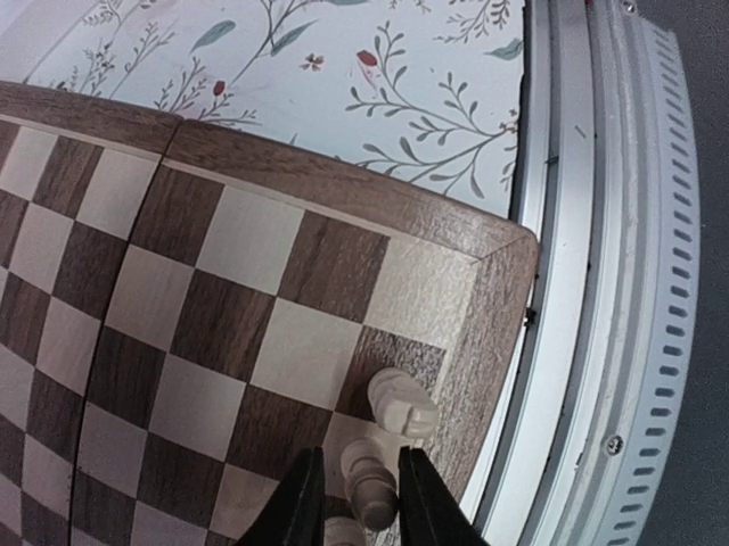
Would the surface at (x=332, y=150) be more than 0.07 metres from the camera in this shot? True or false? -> True.
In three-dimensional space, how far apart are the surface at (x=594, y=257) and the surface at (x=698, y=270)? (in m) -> 0.09 metres.
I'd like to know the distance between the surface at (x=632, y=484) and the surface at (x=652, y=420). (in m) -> 0.04 metres.
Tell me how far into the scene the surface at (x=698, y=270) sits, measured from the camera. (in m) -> 0.17 metres.
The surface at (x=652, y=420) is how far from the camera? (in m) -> 0.15 metres.
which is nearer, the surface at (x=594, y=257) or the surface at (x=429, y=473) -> The surface at (x=429, y=473).
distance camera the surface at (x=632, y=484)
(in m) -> 0.15 metres.
